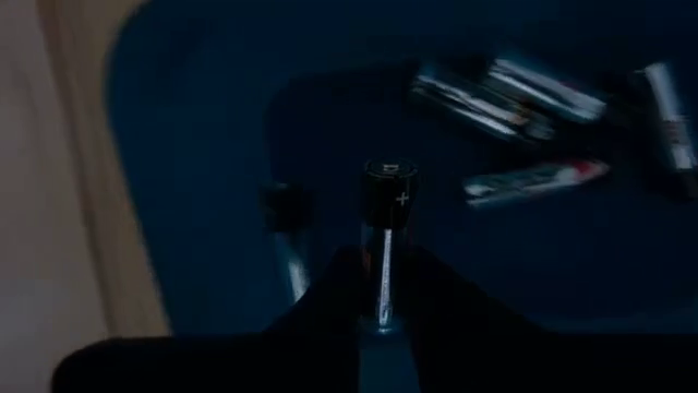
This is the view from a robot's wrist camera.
**Counting sideways only, which of the thin battery near (493, 190) or the small dark cylindrical battery near (388, 180) sits farther from the right side of the frame?**
the small dark cylindrical battery

**Using pixel coordinates with the origin at the top-left corner, does the thin battery near (493, 190) have a smaller x value than the small dark cylindrical battery near (388, 180)?**
no

**If a depth image from this camera shows near things brighter, would the thin battery near (493, 190) appear brighter than the small dark cylindrical battery near (388, 180)?**
no

**When painting this scene from back to front, would the thin battery near (493, 190) be painted before the small dark cylindrical battery near (388, 180)?**
yes

